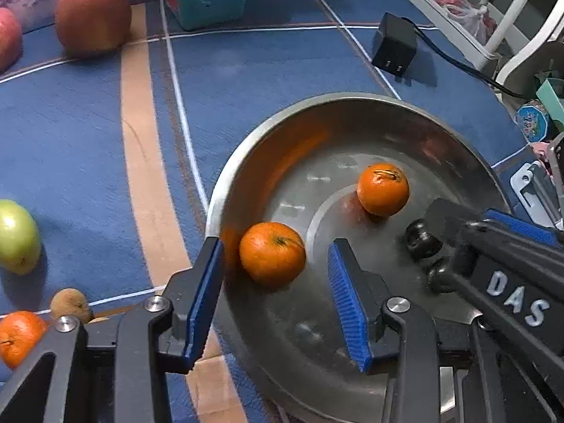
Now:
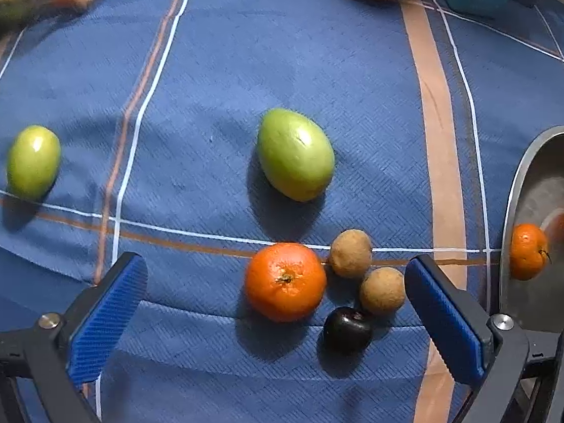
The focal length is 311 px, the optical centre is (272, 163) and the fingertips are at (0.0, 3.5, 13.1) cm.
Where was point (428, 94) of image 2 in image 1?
[131, 136]
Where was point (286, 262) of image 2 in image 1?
[9, 327]
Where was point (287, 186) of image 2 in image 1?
[6, 265]
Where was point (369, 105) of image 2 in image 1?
[68, 171]
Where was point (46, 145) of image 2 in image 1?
out of view
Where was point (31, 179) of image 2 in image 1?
out of view
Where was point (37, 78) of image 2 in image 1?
out of view
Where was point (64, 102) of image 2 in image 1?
out of view
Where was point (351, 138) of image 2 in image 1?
[55, 207]
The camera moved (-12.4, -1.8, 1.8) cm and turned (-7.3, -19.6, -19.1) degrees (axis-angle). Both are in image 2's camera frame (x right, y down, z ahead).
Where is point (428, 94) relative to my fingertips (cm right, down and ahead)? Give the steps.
Same point in image 1: (131, 136)
Lens distortion: too large to triangulate
Depth by eye ≈ 20.3 cm
Right of the camera ≈ 11.3 cm
Down from the camera ≈ -5.0 cm
From the fingertips = (right, down, depth) - fingertips = (11.3, -5.0, 20.3) - (0.0, 3.5, 13.1) = (11.3, -8.5, 7.2) cm
Between the fingers? no
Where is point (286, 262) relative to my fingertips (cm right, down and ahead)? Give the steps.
Same point in image 1: (9, 327)
Lens distortion: too large to triangulate
Depth by eye ≈ 13.7 cm
Right of the camera = (x - centre x) × depth / focal length = (286 - 272) × 13.7 / 311 = 0.6 cm
Down from the camera = (y - centre y) × depth / focal length = (262 - 163) × 13.7 / 311 = 4.4 cm
From the fingertips = (right, down, depth) - fingertips = (0.6, 4.4, 13.7) - (0.0, 3.5, 13.1) = (0.6, 0.9, 0.6) cm
Between the fingers? maybe
